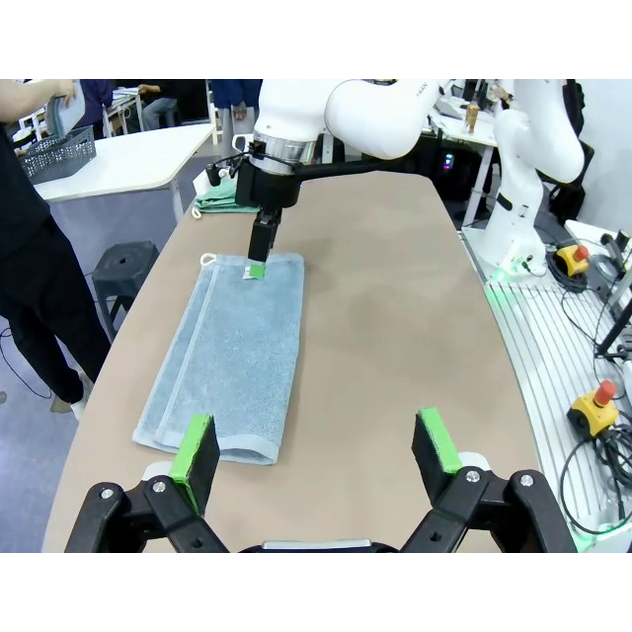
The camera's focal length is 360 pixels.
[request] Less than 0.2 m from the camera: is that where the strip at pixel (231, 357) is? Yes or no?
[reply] no
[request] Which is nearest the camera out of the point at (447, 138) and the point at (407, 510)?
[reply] the point at (407, 510)
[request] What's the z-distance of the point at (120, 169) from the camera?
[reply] around 0.98 m
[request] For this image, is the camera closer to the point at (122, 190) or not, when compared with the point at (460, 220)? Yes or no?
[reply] yes
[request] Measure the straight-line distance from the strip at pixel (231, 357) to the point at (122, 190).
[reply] around 0.75 m
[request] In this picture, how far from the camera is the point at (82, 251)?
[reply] around 2.09 m
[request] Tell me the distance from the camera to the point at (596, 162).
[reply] around 1.93 m
